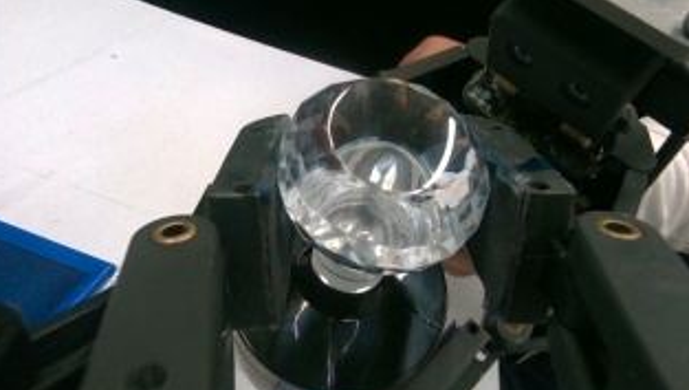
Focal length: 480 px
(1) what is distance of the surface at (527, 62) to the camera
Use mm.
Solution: 130
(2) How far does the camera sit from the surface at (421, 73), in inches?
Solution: 6.4
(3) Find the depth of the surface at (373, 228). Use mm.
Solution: 80
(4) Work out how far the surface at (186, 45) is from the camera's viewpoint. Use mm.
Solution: 449
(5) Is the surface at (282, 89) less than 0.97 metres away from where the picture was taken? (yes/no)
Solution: yes
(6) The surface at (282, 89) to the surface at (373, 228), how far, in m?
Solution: 0.369
